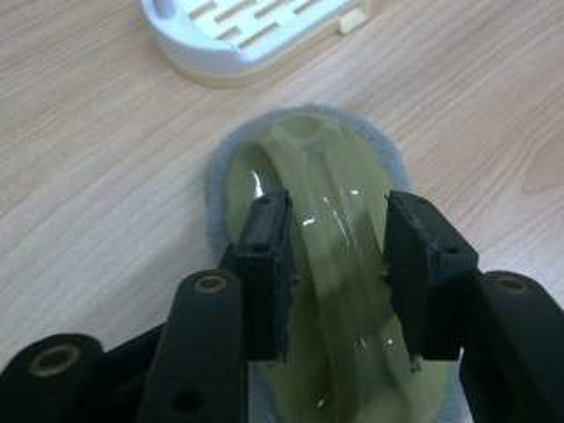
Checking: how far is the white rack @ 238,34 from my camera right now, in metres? 0.174
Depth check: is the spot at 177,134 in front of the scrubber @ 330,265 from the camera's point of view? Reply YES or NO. NO
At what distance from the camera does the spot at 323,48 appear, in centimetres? 18.8
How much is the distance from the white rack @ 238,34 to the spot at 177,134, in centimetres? 5.3
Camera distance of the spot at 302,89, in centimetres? 18.2
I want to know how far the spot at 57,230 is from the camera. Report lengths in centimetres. 16.5
